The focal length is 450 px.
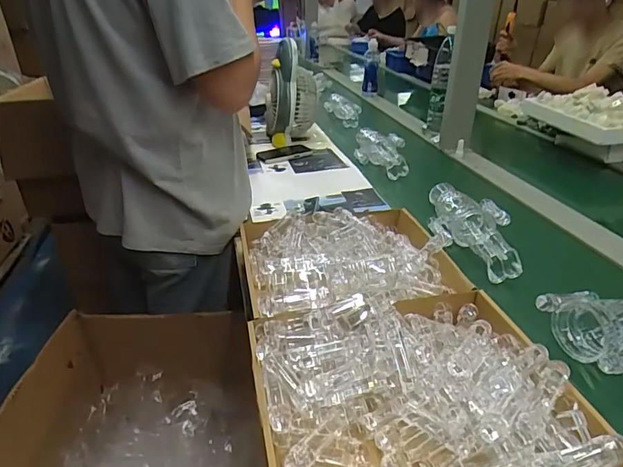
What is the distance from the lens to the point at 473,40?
47.41 inches

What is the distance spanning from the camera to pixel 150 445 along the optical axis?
2.714 feet

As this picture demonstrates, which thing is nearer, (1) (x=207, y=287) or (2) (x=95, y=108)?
(2) (x=95, y=108)

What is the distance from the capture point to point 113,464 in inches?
31.56

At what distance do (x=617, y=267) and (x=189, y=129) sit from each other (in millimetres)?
738

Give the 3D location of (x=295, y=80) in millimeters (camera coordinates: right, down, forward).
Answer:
(-47, -444, 1305)

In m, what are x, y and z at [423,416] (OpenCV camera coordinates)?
(0.114, 0.188, 0.464)

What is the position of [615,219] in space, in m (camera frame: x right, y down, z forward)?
(0.865, -0.040, 1.302)

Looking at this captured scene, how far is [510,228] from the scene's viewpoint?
0.833 meters

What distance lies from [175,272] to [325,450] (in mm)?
515

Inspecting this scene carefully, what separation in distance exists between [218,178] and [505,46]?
1880 millimetres

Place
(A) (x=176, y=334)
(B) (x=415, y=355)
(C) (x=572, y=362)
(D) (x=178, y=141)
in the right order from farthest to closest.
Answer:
(A) (x=176, y=334)
(D) (x=178, y=141)
(C) (x=572, y=362)
(B) (x=415, y=355)

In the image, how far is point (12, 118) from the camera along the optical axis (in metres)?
1.065

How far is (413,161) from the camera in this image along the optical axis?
122.9cm

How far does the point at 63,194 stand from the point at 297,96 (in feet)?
2.263

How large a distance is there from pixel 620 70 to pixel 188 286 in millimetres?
1921

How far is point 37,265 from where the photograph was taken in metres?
2.194

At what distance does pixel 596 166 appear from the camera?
4.354 ft

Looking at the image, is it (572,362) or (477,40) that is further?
(477,40)

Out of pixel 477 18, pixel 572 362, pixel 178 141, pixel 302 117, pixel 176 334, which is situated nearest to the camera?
pixel 572 362

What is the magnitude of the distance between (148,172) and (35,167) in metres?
0.564

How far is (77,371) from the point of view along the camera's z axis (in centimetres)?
79.6

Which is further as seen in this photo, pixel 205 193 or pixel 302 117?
pixel 302 117
